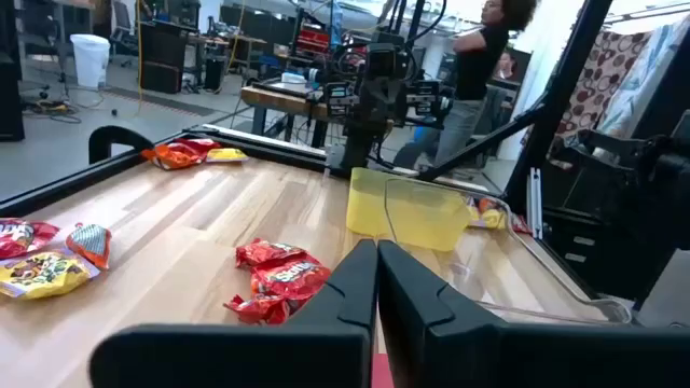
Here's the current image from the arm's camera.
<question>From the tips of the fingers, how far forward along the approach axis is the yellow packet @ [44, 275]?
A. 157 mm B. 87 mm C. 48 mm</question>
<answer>A</answer>
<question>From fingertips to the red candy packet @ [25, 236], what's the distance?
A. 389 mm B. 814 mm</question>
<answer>A</answer>
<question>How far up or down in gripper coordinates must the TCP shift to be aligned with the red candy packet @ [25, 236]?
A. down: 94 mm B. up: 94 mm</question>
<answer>A</answer>
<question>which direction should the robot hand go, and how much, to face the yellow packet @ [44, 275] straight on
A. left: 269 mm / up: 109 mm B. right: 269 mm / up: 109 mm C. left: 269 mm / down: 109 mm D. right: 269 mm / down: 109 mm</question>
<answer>C</answer>
